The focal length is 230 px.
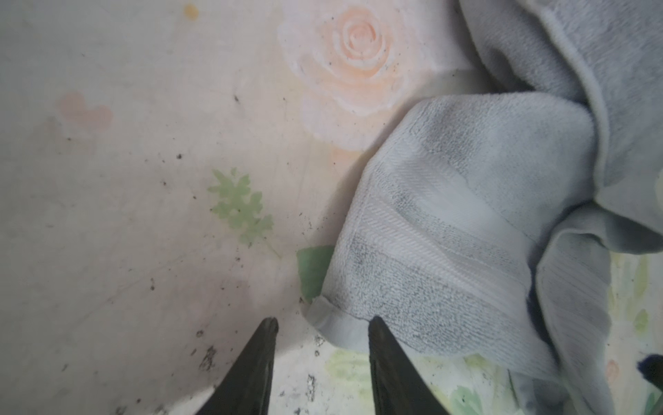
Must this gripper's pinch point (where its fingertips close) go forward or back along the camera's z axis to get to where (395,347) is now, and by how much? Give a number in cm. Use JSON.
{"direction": "back", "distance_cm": 1.9}

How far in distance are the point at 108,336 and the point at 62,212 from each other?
4.7 cm

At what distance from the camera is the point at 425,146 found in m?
0.137

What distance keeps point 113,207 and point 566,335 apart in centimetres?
26.2

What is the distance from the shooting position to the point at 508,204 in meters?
0.161

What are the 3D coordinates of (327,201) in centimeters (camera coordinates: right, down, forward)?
(0.2, 0.1, 12.4)

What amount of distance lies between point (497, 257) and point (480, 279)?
0.038 meters

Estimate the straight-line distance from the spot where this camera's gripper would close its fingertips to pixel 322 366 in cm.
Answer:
3.9

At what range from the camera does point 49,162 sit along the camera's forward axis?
85mm

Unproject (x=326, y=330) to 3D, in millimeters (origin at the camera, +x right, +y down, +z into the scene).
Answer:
(2, 59, 112)

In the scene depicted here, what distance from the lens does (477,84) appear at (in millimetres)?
168

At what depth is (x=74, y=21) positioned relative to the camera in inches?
3.52

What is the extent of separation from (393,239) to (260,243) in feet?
0.215

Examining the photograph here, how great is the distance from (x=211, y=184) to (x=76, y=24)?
7.4 centimetres

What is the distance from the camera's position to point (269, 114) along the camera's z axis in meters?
0.115

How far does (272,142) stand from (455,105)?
10.3 centimetres

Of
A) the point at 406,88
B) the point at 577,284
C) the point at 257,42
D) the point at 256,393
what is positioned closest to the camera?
the point at 256,393

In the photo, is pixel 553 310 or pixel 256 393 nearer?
pixel 256 393

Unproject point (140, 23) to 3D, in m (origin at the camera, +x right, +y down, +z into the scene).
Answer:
(-0.076, -0.069, 0.097)

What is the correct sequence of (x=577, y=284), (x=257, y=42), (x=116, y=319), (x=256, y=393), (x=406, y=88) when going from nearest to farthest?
(x=256, y=393), (x=116, y=319), (x=257, y=42), (x=406, y=88), (x=577, y=284)

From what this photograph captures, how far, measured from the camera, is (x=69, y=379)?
3.35 inches

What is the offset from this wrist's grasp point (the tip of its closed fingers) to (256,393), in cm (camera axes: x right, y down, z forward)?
(-1.9, 0.4, -2.4)

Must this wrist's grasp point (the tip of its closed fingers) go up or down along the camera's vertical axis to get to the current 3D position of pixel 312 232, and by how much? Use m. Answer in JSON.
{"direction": "up", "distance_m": 0.035}

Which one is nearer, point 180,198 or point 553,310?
point 180,198

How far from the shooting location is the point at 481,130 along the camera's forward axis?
12.5 cm

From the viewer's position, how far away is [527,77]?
0.137 m

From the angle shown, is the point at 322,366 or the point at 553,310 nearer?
the point at 322,366
